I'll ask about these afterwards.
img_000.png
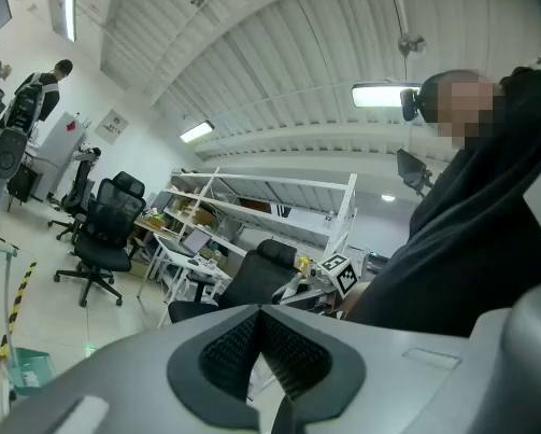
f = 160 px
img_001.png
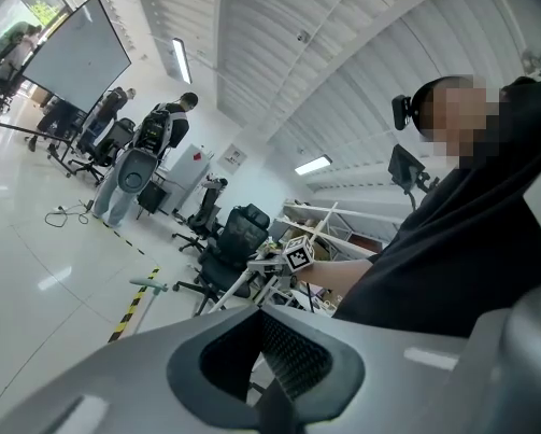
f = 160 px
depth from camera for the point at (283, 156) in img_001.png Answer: About 426 centimeters
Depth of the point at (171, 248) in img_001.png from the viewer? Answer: About 204 centimeters
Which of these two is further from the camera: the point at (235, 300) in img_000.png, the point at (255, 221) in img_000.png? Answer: The point at (255, 221) in img_000.png
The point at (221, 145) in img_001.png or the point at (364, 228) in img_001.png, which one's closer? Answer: The point at (364, 228) in img_001.png
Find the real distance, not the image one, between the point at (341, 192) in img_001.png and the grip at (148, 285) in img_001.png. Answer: About 401 centimeters
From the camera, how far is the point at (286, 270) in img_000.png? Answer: About 123 centimeters
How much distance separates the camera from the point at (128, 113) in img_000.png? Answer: About 242 centimeters
